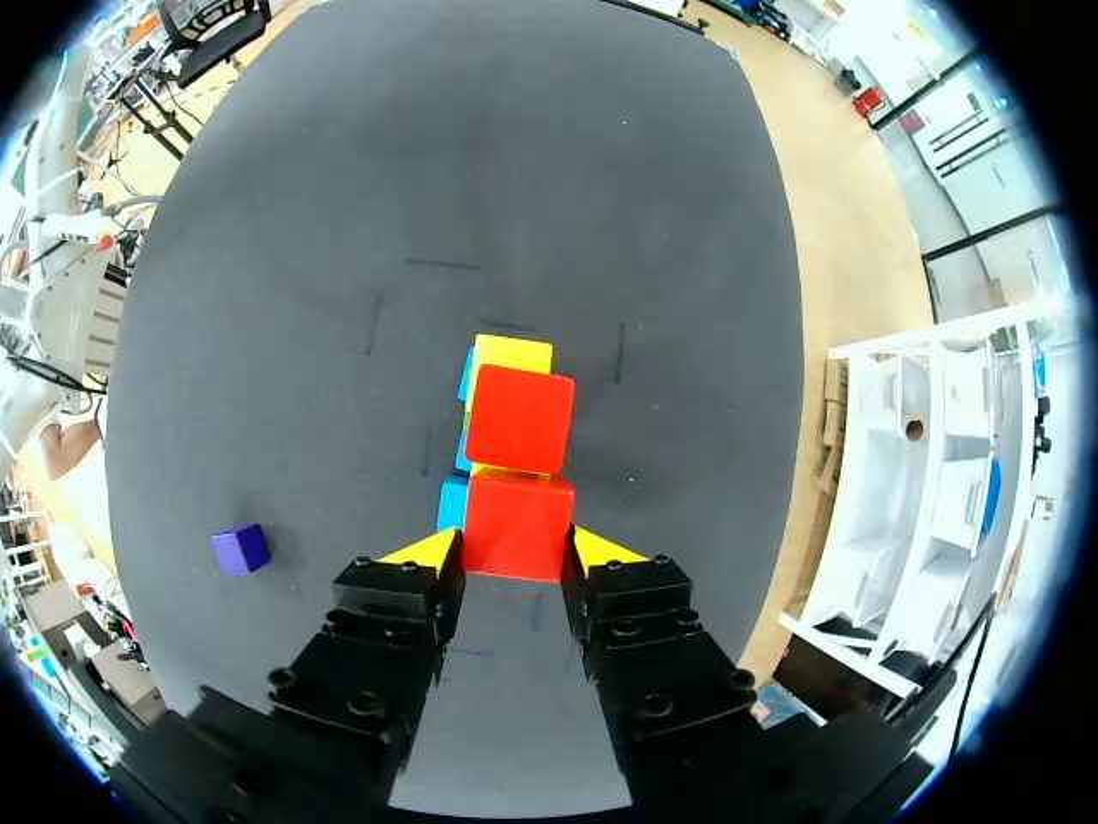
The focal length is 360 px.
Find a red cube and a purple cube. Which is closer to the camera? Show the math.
Red cube: at (520, 424), depth ≈ 10.7 cm
Purple cube: at (242, 548), depth ≈ 17.3 cm
Comparison: 10.7 < 17.3
Answer: red cube
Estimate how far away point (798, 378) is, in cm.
25.0
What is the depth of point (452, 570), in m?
0.086
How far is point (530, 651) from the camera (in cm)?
21.8
